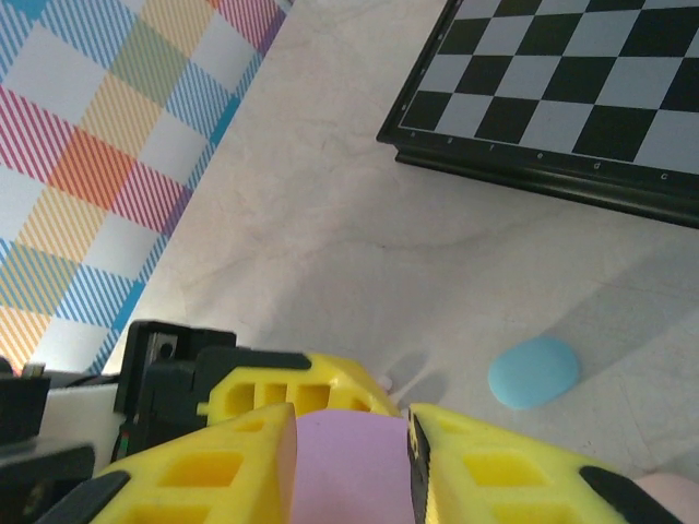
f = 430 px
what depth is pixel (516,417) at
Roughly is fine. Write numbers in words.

thirty-one centimetres

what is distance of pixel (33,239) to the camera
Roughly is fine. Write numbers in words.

fifty-eight centimetres

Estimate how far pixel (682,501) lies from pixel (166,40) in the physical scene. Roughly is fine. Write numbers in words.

seventy-five centimetres

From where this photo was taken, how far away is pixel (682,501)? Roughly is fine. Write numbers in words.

twenty-four centimetres

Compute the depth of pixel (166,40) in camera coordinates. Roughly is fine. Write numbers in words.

sixty-two centimetres

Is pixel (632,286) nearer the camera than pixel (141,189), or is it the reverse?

pixel (632,286)

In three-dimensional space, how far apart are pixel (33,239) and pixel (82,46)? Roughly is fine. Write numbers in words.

twenty-six centimetres

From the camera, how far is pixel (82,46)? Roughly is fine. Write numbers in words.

fifty-five centimetres

